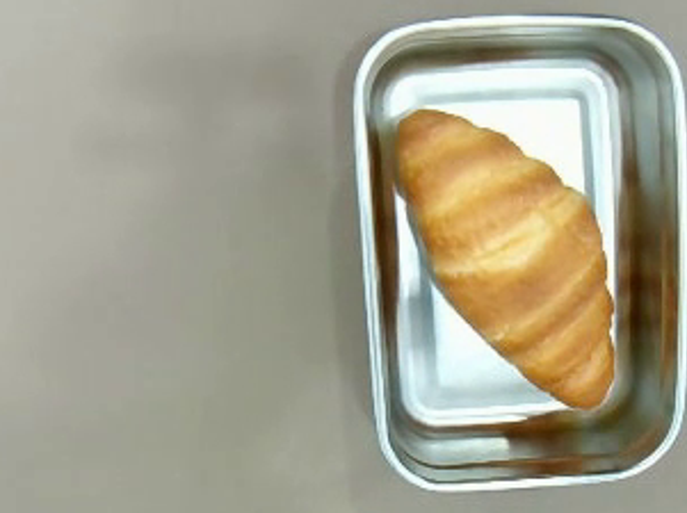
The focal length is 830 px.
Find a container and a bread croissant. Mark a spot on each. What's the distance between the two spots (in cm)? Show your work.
Container: pixel (583, 92), depth ≈ 33.5 cm
Bread croissant: pixel (512, 240), depth ≈ 30.8 cm
Difference across the image ≈ 8.2 cm
Depth difference = 33.5 − 30.8 = 2.7 cm
Straight-line distance = √(difference across the image² + depth difference²) = √(8.2² + 2.7²) = 8.6 cm
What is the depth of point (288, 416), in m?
0.384
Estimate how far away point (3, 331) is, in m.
0.379
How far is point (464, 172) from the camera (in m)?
0.312
